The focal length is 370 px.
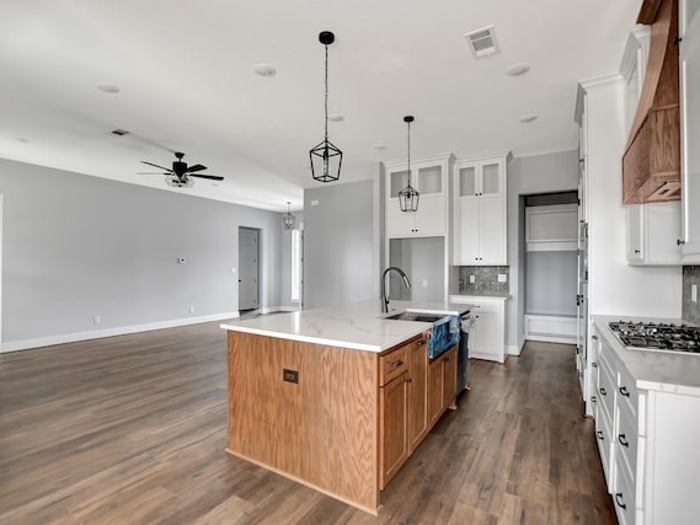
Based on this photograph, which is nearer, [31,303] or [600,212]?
[600,212]

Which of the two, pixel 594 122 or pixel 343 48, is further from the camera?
pixel 594 122

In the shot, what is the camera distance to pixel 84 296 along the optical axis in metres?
6.09

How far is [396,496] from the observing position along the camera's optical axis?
208 cm

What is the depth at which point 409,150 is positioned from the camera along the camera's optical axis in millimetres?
4960

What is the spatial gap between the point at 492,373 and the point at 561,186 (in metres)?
2.65

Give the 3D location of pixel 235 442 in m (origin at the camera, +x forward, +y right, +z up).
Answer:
(2.49, -0.78, -1.23)

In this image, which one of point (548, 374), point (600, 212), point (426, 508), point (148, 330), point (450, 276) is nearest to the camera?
point (426, 508)

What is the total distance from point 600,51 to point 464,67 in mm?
946

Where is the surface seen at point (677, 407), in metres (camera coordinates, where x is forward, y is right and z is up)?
(1.32, 1.15, -0.51)

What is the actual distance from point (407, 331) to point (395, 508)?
0.95 metres

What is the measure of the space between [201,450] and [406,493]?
145 cm

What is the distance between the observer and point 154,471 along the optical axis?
7.54 ft

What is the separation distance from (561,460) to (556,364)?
2.61 meters

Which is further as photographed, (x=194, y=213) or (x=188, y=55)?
(x=194, y=213)

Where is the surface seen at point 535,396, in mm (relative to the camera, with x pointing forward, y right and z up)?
(3678, 1834, -1327)

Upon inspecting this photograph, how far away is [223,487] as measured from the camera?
214 cm

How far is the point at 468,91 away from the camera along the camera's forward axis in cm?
333

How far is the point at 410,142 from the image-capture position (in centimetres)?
464

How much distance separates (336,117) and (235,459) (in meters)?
3.27

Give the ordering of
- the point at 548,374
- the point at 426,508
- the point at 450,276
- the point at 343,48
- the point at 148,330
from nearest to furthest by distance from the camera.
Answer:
the point at 426,508, the point at 343,48, the point at 548,374, the point at 450,276, the point at 148,330

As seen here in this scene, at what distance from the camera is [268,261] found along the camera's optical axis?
10.0 metres

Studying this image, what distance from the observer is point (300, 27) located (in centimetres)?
240
